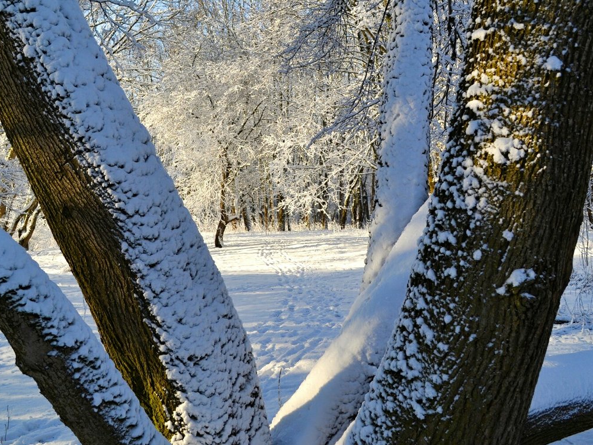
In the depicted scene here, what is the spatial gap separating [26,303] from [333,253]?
1151 cm

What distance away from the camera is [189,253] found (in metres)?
1.65

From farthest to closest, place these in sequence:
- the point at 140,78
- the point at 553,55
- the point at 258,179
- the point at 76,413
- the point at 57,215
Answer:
1. the point at 258,179
2. the point at 140,78
3. the point at 57,215
4. the point at 76,413
5. the point at 553,55

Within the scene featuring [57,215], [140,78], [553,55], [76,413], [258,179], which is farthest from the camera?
[258,179]

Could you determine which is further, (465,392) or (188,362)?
(188,362)

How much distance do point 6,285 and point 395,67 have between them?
254 centimetres

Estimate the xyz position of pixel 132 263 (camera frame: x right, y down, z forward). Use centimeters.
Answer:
(-60, 15, 152)

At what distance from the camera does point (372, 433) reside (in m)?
1.39

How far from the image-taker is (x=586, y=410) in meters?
1.98

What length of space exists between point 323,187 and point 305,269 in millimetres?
3798

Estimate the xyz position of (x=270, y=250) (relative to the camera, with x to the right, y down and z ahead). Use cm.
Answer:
(-87, 91, 1387)

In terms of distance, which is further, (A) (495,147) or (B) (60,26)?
(B) (60,26)

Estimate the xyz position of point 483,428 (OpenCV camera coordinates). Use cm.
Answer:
(52, 57, 122)

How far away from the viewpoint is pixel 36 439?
316 cm

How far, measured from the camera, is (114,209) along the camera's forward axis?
148 cm

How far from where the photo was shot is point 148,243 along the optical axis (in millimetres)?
1531

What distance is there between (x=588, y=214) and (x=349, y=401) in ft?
21.2

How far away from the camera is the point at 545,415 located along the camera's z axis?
1.92 metres

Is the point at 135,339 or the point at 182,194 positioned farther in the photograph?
the point at 182,194

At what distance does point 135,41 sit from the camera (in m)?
4.30

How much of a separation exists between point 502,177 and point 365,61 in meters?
10.6

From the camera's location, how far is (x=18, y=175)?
9151 millimetres

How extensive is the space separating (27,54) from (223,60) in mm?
15049
